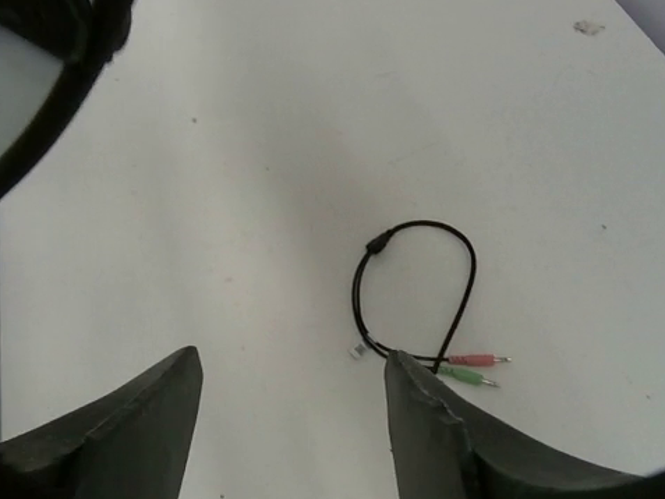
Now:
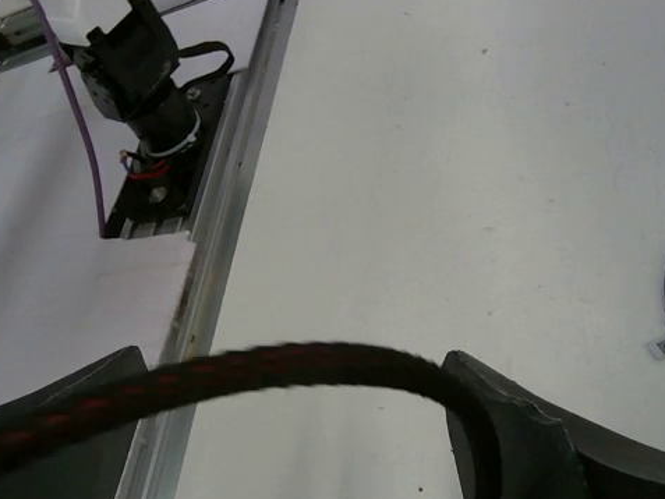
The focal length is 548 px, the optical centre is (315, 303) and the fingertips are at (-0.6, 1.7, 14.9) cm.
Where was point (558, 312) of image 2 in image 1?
[289, 338]
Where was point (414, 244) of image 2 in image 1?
[170, 299]
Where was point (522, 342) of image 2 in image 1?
[269, 366]
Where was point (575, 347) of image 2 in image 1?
[305, 362]
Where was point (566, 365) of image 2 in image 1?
[302, 377]
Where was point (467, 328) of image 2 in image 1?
[228, 363]
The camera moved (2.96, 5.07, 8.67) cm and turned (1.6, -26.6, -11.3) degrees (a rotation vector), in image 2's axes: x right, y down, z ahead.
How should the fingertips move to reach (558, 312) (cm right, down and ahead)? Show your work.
Match in image 1: (289, 338)
Lens distortion: small
Corrected for the turn = (289, 338) rotated by (-1.6, 26.6, 11.3) degrees = (547, 378)
Parallax in y = 378 - 312 = 66 px
Pixels from centre = 378 - 303 = 75 px
Depth = (focal length · move down - pixels from centre · move ahead) / parallax = (548 · 5.07 - 75 · 8.67) / 66 = (2778.36 - 650.25) / 66 = 2128.11 / 66 = 32.2 cm
Right of the camera = (x - centre x) · depth / focal length = (558 - 315) · 32.2 / 548 = 14.3 cm
Down from the camera = (y - centre y) · depth / focal length = (312 - 303) · 32.2 / 548 = 0.5 cm
Offset = (right, down, depth) - fingertips = (14.3, 0.5, 32.2) - (-0.6, 1.7, 14.9) = (14.9, -1.2, 17.3) cm
Would the fingertips close on that exact spot? no
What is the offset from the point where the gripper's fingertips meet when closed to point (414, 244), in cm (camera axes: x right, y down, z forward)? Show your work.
Match in image 1: (170, 299)
Lens distortion: small
Corrected for the turn = (170, 299) rotated by (-1.6, 26.6, 11.3) degrees = (430, 312)
Parallax in y = 312 - 244 = 68 px
Pixels from centre = 312 - 303 = 9 px
Depth = (focal length · move down - pixels from centre · move ahead) / parallax = (548 · 5.07 - 9 · 8.67) / 68 = (2778.36 - 78.03) / 68 = 2700.33 / 68 = 39.7 cm
Right of the camera = (x - centre x) · depth / focal length = (414 - 315) · 39.7 / 548 = 7.2 cm
Down from the camera = (y - centre y) · depth / focal length = (244 - 303) · 39.7 / 548 = -4.3 cm
Offset = (right, down, depth) - fingertips = (7.2, -4.3, 39.7) - (-0.6, 1.7, 14.9) = (7.8, -6.0, 24.8) cm
Would the fingertips close on that exact spot? no
